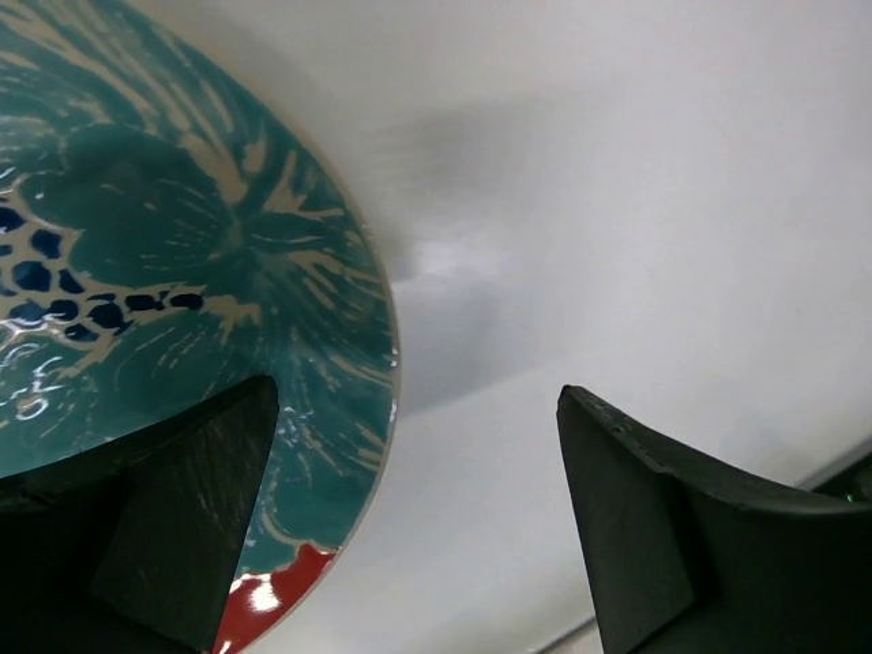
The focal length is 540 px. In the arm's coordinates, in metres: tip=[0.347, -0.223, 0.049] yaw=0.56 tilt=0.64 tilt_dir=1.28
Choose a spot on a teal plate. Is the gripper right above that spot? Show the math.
Teal plate: pixel (185, 258)
Spot straight below the gripper: (397, 373)
Error right in the picture ≈ -0.050 m
Error up in the picture ≈ 0.043 m
Picture right, in the arm's axes = (cos(yaw), sin(yaw)) = (cos(0.56), sin(0.56)) = (0.847, 0.531)
Picture up, in the arm's axes = (-sin(yaw), cos(yaw)) = (-0.531, 0.847)
Move = error right × picture right + error up × picture up = -0.050 × (0.847, 0.531) + 0.043 × (-0.531, 0.847) = (-0.065, 0.010) m
New position = tip + move = (0.347, -0.223) + (-0.065, 0.010) = (0.282, -0.213) m
Length of the move = √((-0.065)² + 0.010²) = 0.066 m
Lined up (within 0.02 m)? 0.066 ≥ 0.02, so no
